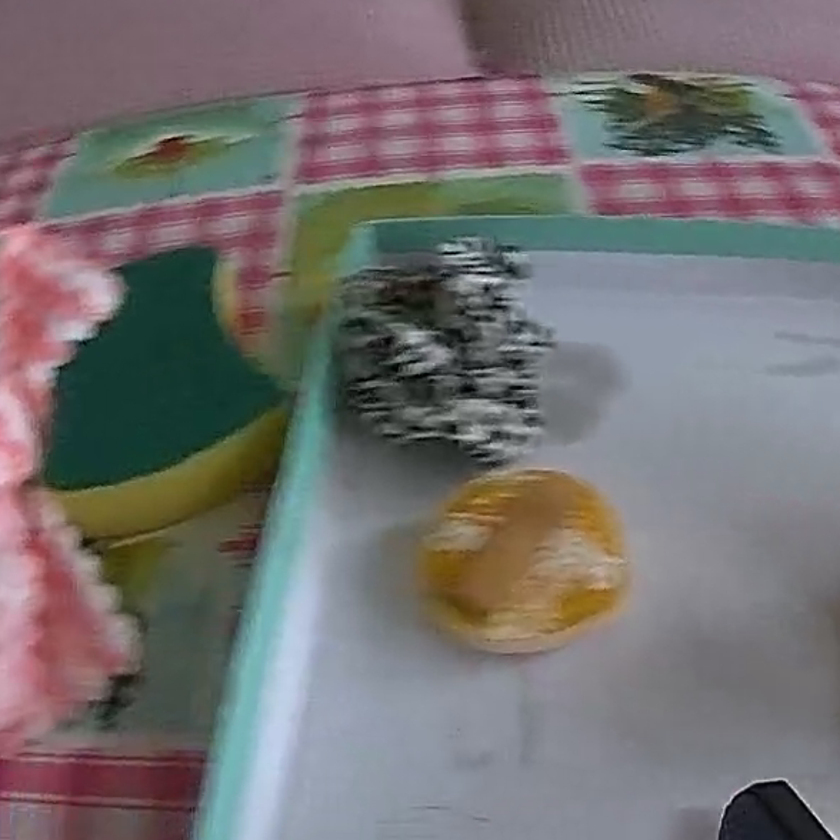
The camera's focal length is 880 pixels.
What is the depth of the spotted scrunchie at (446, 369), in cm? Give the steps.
Real size ~ 6.3 cm
Edge pixels: (338, 379), (554, 338)
Apparent size = sqrt((554 - 338)**2 + (379 - 338)**2) = 220 px
Distance from the camera = focal length * real size / apparent size = 880 * 6.3 / 220 = 25.2 cm
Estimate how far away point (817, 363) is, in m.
0.249
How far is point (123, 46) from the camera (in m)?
0.503
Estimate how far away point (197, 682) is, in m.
0.226
